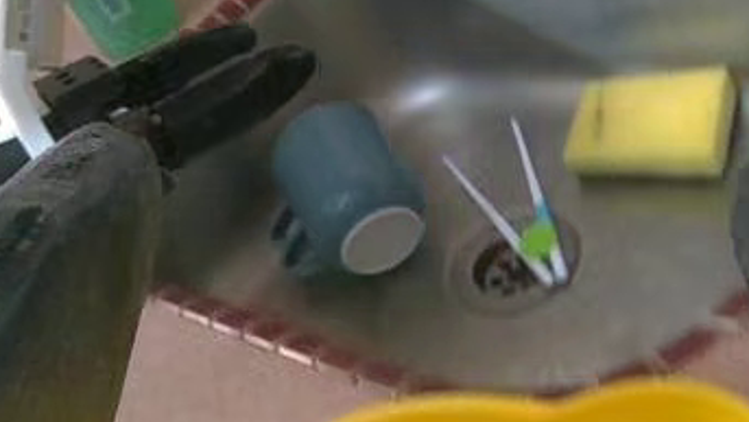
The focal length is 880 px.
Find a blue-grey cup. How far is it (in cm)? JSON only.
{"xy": [343, 189], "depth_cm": 55.4}
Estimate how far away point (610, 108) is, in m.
0.553
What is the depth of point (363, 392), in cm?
28.5
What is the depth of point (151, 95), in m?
0.358
